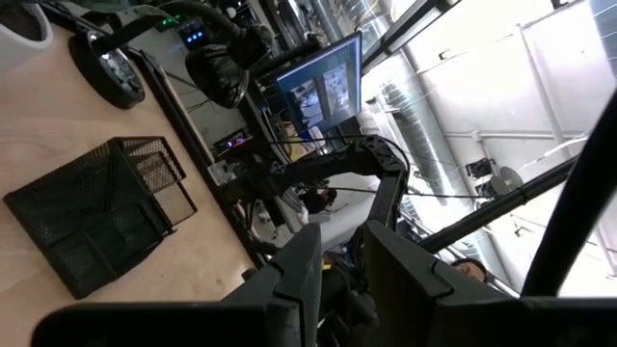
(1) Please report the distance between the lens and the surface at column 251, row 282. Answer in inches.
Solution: ~2.6 in
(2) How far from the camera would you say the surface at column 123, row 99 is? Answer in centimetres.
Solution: ~50.0 cm
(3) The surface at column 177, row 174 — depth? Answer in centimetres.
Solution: ~34.9 cm
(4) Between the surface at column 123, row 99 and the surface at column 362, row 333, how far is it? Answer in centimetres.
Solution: ~50.0 cm
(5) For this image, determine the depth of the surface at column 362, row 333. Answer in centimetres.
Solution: ~39.5 cm
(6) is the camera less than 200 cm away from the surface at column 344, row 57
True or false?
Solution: true
